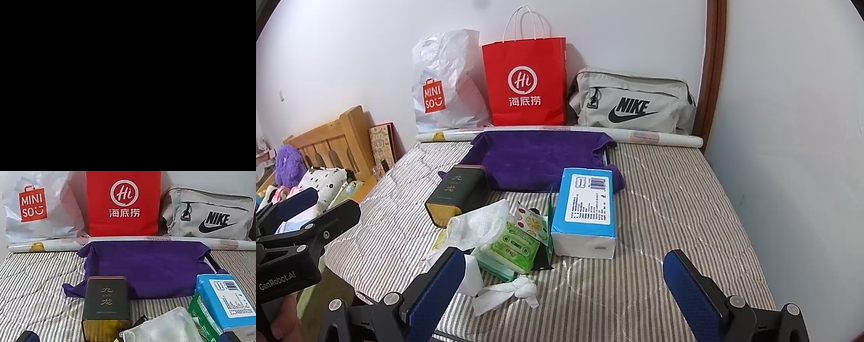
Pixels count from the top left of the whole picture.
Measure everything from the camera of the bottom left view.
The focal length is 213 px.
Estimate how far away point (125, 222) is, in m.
0.67
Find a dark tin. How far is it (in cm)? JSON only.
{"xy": [107, 309], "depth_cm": 34.2}
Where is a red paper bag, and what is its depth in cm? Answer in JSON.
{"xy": [123, 194], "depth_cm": 61.7}
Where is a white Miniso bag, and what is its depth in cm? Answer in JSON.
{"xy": [36, 194], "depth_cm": 53.1}
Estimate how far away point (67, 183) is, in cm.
55.7
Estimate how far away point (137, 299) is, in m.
0.46
